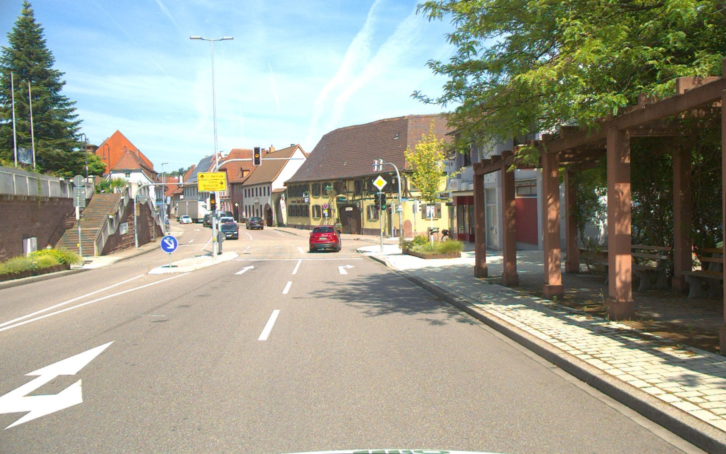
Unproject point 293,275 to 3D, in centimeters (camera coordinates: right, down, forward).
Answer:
(-238, 158, 1921)

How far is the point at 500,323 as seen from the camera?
30.7ft

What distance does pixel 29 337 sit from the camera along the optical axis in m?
8.46

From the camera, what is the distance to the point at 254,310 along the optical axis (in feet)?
36.6

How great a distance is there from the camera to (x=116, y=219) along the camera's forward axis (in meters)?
44.7

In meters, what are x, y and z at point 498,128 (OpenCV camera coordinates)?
(2.44, -1.70, 11.49)

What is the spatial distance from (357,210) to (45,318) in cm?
5892

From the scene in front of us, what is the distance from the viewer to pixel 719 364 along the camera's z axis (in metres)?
6.11

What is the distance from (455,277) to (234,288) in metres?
5.87

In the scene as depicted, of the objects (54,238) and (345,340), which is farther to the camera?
(54,238)

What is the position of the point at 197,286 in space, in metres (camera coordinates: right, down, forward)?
(-4.50, 1.59, 16.00)

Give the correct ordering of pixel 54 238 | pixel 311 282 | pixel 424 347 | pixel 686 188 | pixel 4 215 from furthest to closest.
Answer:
1. pixel 54 238
2. pixel 4 215
3. pixel 311 282
4. pixel 686 188
5. pixel 424 347

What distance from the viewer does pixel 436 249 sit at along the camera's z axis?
87.6 feet

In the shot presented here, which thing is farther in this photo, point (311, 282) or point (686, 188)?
point (311, 282)

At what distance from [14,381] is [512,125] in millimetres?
7808

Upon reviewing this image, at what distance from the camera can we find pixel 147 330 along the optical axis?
29.7 ft

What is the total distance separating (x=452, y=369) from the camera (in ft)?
22.1

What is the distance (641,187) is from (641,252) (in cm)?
133

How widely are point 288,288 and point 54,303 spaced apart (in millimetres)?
5189

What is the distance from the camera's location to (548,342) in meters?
7.76

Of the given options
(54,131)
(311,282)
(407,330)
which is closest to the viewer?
(407,330)

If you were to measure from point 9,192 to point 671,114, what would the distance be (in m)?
30.0

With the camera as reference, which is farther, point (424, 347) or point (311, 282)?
point (311, 282)
